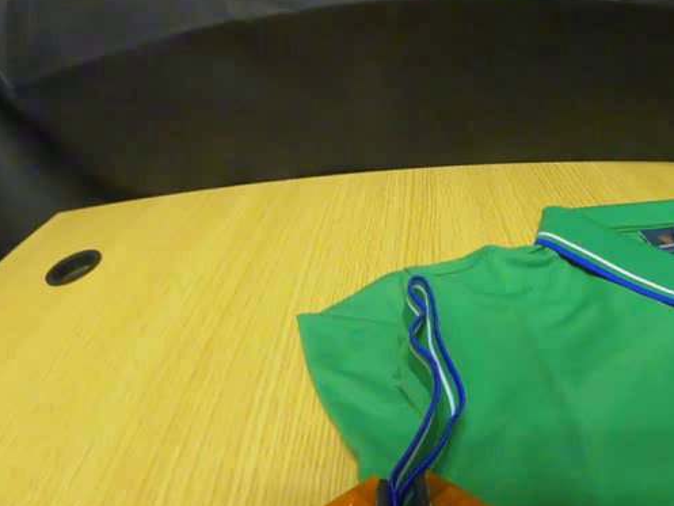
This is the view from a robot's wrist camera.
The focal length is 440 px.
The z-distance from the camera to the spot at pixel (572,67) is 27 cm.
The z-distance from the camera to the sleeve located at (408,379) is 17 cm.
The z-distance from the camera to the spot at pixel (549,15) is 24 cm.
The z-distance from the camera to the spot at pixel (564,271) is 20 cm.
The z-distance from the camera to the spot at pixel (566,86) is 28 cm.
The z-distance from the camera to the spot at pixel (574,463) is 12 cm.
